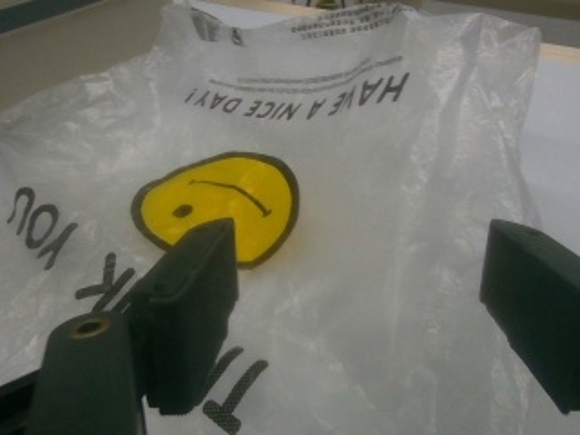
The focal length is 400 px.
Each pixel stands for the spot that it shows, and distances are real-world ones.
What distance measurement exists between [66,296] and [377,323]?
163mm

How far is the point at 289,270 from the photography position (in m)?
0.210

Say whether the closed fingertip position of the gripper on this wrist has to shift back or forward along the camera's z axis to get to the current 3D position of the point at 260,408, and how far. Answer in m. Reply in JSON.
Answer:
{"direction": "forward", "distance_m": 0.052}

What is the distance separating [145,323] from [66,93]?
0.369 metres

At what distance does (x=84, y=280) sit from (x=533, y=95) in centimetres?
35.0

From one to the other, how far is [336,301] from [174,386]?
0.130 metres

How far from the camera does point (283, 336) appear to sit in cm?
18.4

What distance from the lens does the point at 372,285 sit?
0.648ft

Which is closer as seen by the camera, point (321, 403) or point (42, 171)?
point (321, 403)

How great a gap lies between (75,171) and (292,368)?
0.228 meters

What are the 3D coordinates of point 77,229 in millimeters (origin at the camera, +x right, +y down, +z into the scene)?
(-131, 7, 255)

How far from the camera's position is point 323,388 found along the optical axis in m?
0.165

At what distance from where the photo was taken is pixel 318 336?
0.182m

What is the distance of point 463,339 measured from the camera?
0.170m

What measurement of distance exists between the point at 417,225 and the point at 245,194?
9.9 centimetres

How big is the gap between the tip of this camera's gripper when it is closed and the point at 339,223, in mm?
117

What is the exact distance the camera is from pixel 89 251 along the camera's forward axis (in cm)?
24.0

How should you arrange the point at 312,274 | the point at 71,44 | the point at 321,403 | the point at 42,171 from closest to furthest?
the point at 321,403, the point at 312,274, the point at 42,171, the point at 71,44

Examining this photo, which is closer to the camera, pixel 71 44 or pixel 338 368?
pixel 338 368

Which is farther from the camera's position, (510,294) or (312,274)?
(312,274)

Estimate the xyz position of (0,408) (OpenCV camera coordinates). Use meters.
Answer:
(-0.043, 0.028, 0.062)

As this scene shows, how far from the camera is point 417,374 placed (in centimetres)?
16.3

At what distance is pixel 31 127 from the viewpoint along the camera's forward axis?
35.5cm

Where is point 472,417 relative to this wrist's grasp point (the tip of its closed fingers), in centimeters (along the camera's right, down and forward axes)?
(5.3, 7.2, 3.7)

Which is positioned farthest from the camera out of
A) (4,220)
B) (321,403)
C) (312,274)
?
(4,220)

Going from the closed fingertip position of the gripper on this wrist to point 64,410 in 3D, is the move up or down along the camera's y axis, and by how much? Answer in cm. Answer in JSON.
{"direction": "down", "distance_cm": 1.7}

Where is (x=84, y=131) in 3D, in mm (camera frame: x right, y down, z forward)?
(-170, -72, 342)
